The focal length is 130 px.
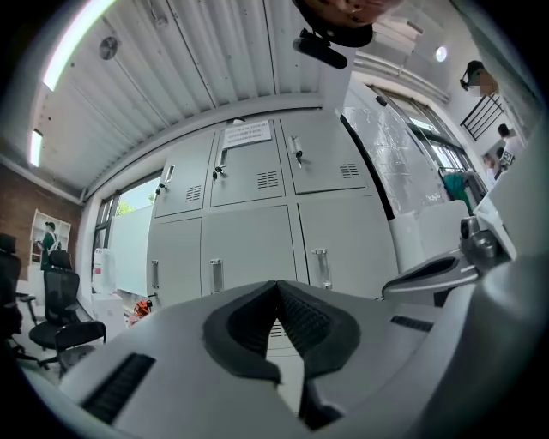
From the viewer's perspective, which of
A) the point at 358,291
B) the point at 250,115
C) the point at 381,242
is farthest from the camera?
the point at 250,115

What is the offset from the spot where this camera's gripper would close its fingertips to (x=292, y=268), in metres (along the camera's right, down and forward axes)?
(0.037, 0.083, 0.226)

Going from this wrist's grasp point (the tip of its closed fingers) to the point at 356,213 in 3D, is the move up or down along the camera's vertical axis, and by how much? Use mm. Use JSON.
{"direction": "up", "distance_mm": 68}

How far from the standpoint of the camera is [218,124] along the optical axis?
1.24 metres

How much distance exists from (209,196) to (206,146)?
29.2cm

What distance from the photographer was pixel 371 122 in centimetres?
51.8

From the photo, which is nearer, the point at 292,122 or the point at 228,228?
the point at 228,228

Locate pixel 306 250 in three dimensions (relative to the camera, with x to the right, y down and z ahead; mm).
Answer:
(85, 88, 341)

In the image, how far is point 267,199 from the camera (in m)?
0.40

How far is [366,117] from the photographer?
0.53 meters

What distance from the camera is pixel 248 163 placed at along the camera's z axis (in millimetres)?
458

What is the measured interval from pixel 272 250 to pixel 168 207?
0.46m

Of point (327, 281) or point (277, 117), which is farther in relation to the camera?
point (277, 117)

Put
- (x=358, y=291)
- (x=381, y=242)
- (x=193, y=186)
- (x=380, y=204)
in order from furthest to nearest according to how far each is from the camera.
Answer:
(x=193, y=186) > (x=380, y=204) > (x=381, y=242) > (x=358, y=291)

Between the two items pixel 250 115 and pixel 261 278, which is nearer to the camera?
pixel 261 278

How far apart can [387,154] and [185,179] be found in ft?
2.96

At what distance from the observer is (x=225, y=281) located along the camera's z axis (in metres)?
0.34

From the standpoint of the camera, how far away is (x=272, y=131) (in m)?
0.50

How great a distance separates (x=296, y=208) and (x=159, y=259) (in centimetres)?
52.9

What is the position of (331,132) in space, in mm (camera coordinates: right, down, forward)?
(241, -370, 470)

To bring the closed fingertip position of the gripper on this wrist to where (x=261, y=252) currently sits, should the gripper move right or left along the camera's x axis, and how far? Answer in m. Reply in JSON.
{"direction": "left", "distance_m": 0.047}

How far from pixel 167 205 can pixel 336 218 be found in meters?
0.64

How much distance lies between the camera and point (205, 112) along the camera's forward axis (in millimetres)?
1212

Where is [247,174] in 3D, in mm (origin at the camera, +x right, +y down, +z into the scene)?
(-99, -157, 442)

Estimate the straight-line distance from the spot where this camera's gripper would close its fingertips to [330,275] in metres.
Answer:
0.26

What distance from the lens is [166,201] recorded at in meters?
0.45

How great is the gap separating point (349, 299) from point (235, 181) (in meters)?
0.46
